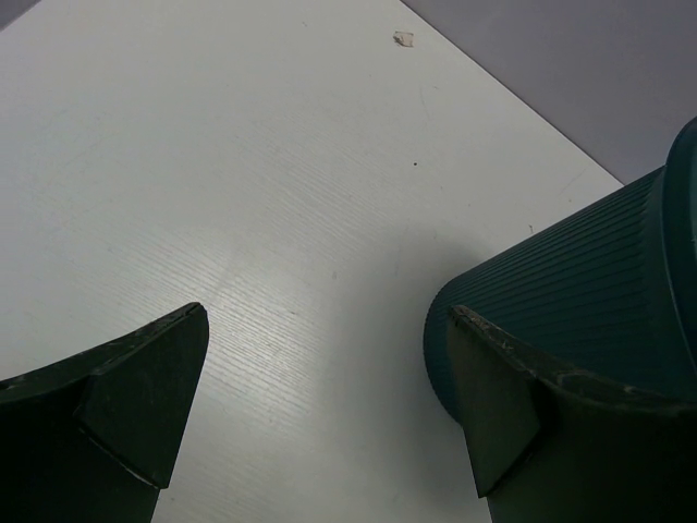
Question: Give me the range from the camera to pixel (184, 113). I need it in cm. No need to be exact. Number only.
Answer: 37

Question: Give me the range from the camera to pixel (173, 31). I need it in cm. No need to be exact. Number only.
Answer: 38

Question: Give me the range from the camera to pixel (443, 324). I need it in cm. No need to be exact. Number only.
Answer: 37

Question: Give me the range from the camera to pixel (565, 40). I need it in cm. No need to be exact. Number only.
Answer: 48

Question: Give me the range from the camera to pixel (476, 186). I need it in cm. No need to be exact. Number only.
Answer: 48

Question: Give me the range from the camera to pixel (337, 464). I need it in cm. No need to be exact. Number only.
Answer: 34

